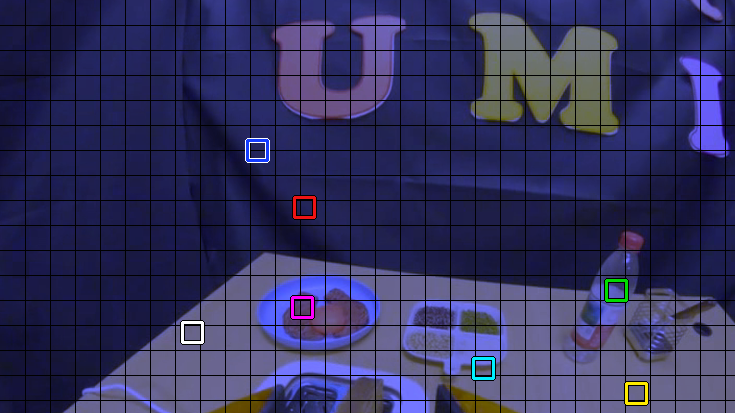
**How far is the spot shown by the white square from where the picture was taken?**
Its depth is about 44.3 cm.

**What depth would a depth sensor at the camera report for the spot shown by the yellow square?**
Roughly 28.5 cm.

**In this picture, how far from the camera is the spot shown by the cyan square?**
Somewhere near 39.1 cm.

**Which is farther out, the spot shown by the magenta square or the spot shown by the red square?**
Probably the spot shown by the red square.

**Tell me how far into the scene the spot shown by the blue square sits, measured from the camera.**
Looks like 79.0 cm.

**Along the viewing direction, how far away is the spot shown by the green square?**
It's roughly 34.3 cm from the lens.

